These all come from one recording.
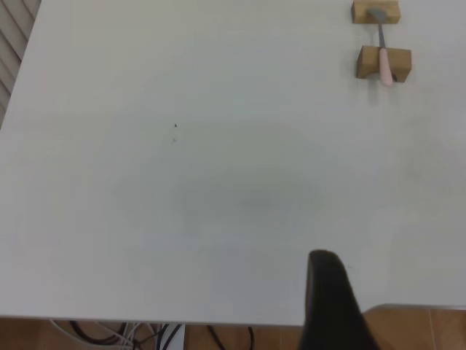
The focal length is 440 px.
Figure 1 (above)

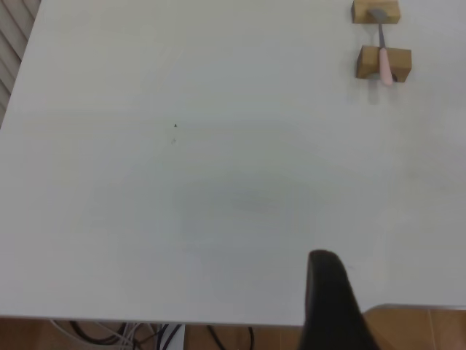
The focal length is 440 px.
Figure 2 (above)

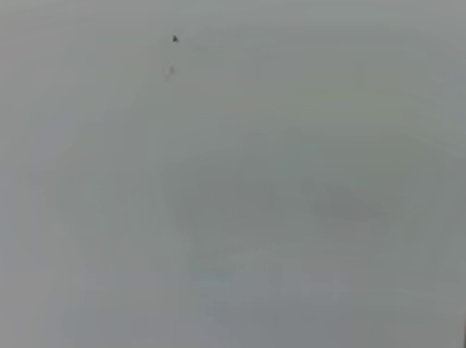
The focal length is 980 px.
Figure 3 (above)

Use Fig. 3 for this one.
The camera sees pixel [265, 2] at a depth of 56.6 cm.
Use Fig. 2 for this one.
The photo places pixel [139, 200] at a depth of 51.4 cm.
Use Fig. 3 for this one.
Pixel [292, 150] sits 52.3 cm from the camera.
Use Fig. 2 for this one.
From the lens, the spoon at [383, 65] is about 54.2 cm away.
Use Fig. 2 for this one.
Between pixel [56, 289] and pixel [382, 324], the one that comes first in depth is pixel [56, 289].
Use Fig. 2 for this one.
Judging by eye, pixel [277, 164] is 52.9 cm from the camera.
